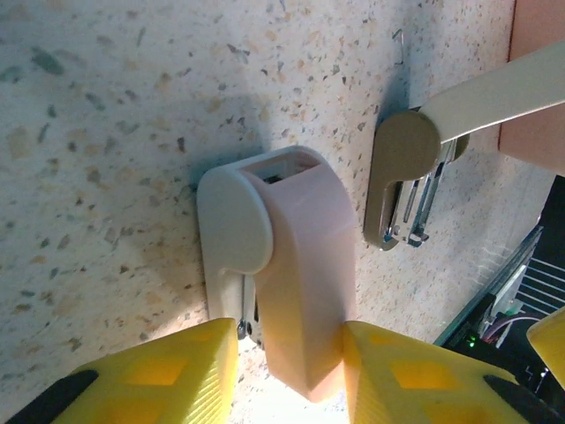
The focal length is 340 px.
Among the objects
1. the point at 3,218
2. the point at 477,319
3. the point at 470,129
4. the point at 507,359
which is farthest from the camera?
the point at 477,319

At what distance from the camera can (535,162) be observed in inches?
9.14

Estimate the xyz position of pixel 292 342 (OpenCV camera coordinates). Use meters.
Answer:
(0.002, 0.032, 0.084)

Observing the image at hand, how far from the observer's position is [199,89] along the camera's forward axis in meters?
0.08

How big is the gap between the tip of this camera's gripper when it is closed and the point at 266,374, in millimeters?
59

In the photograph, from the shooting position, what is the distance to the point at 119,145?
0.07m

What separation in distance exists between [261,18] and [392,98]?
0.07m

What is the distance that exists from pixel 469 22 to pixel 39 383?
8.01 inches

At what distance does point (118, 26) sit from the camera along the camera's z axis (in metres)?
0.06

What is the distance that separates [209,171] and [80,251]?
0.106 ft

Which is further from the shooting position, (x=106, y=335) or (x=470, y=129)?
(x=470, y=129)

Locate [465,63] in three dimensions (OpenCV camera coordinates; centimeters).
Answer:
(9.0, -7.3, 16.7)

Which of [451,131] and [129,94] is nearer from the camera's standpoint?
[129,94]

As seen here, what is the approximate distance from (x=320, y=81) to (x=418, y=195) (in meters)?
0.06

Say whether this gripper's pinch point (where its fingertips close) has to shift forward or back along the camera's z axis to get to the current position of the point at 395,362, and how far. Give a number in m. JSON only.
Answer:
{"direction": "back", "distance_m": 0.024}

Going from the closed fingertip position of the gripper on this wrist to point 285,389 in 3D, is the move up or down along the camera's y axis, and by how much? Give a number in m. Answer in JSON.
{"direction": "down", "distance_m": 0.047}

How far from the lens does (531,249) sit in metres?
0.56

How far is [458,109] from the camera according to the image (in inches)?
4.35

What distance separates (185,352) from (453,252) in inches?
9.71

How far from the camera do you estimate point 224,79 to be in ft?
0.27

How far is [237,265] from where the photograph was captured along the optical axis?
0.268 feet

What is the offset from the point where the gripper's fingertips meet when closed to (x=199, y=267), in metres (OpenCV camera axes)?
(-0.025, -0.018, 0.004)

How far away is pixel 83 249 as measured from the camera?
0.241 feet

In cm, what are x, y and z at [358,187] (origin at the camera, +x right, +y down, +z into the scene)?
(3.1, -1.0, 14.0)

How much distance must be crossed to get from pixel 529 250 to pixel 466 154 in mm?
445

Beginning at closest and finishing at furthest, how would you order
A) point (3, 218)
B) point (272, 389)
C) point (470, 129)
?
point (3, 218)
point (470, 129)
point (272, 389)

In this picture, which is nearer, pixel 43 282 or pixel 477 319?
pixel 43 282
